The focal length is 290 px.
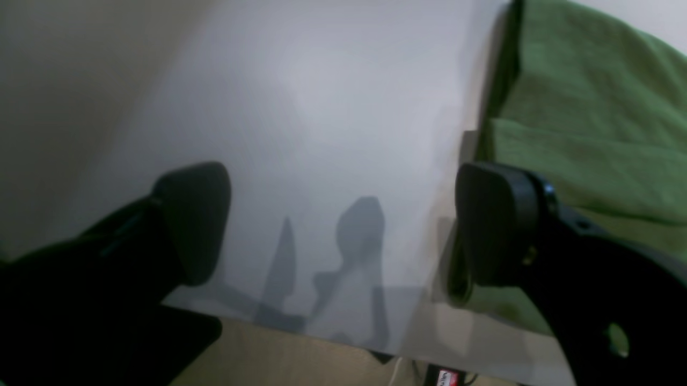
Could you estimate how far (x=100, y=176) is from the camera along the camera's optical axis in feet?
0.63

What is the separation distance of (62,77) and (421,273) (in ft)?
0.89

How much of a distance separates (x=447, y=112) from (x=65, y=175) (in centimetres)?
25.4

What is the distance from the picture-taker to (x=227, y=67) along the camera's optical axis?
0.614 feet

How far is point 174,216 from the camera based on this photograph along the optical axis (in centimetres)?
7.0

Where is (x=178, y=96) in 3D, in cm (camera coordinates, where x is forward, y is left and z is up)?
(18.9, 11.1, 6.5)

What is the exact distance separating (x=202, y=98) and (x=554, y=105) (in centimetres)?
22.0

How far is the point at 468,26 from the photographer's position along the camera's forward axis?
0.18m

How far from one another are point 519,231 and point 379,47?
0.511 feet

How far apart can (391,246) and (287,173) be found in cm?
8.0

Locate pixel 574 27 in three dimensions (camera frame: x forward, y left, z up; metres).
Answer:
(0.175, -0.136, 0.103)

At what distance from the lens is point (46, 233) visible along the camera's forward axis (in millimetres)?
192

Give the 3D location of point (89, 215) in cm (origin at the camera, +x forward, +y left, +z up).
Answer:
(19.1, 17.2, -1.3)

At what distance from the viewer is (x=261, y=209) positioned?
0.19 m

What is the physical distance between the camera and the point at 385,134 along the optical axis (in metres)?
0.18

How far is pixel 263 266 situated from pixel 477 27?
0.20 meters

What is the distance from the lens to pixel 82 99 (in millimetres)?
191

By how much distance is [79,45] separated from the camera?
0.628 feet
